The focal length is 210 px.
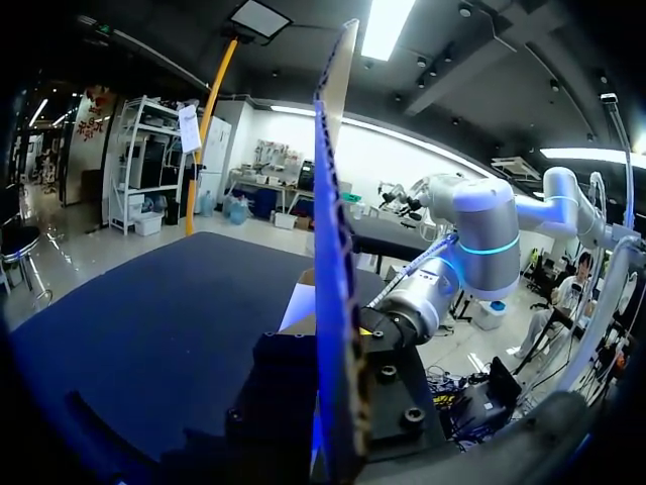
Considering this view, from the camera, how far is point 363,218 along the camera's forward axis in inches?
79.45

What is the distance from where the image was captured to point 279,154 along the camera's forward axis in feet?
15.161

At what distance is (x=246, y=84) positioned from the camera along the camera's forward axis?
3.843 m

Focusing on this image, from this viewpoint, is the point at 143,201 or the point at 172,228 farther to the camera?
the point at 172,228

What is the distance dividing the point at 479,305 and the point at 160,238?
3.977 meters

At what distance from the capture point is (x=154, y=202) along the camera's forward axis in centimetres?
241.1

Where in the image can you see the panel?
(330,202)

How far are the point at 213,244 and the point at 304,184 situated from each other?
3.887m

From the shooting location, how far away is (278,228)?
12.945 ft

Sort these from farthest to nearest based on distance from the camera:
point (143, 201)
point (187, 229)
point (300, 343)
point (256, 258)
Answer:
point (143, 201), point (187, 229), point (256, 258), point (300, 343)

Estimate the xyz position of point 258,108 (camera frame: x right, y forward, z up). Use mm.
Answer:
(-1629, 4411, 3175)

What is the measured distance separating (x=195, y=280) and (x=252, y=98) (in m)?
5.011

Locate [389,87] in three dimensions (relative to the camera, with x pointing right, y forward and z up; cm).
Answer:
(128.9, 337.4, 300.2)

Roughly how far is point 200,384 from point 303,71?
194.52 inches

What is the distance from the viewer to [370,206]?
423.5 cm

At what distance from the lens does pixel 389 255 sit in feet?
4.273

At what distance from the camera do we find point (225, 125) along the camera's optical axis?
3.666 m

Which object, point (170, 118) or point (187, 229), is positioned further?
point (170, 118)
